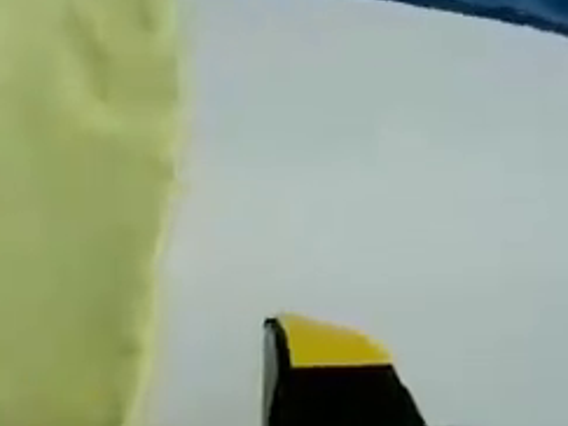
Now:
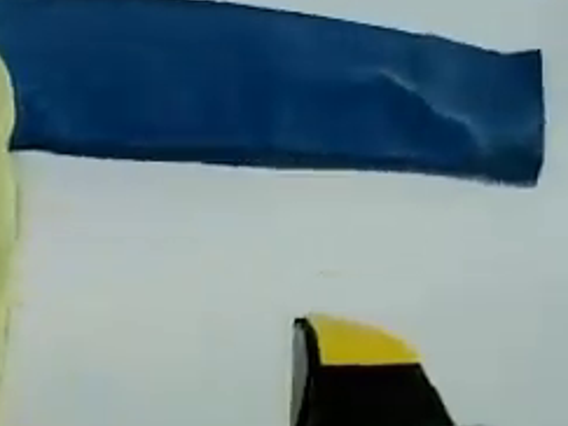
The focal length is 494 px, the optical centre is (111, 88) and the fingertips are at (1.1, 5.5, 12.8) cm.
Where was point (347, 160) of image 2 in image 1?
[510, 17]
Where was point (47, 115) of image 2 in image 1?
out of view
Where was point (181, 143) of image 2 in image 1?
out of view
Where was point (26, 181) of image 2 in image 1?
[187, 4]
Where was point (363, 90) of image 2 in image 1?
out of view
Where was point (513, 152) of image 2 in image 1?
out of view
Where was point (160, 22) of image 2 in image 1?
out of view
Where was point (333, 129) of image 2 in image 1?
out of view
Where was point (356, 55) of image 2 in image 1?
out of view
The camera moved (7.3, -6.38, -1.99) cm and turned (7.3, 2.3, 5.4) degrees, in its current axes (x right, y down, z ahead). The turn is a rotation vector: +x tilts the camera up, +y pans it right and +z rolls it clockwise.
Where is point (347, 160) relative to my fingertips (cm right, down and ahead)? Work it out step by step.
In image 1: (510, 17)
Lens distortion: too large to triangulate
Depth by eye ≈ 21.5 cm
Right of the camera ≈ 11.2 cm
Down from the camera ≈ 3.4 cm
Offset = (right, down, depth) − fingertips = (11.2, 3.4, 21.5) − (1.1, 5.5, 12.8) = (10.1, -2.1, 8.7) cm
Between the fingers? no
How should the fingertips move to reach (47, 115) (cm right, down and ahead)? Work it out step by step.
In image 1: out of view, so can't triangulate
Depth by eye ≈ 29.6 cm
Right of the camera = (x − centre x) × depth ÷ focal length = (47 − 111) × 29.6 ÷ 494 = -3.8 cm
Down from the camera = (y − centre y) × depth ÷ focal length = (115 − 88) × 29.6 ÷ 494 = 1.6 cm
Offset = (right, down, depth) − fingertips = (-3.8, 1.6, 29.6) − (1.1, 5.5, 12.8) = (-4.9, -3.9, 16.8) cm
Between the fingers? no
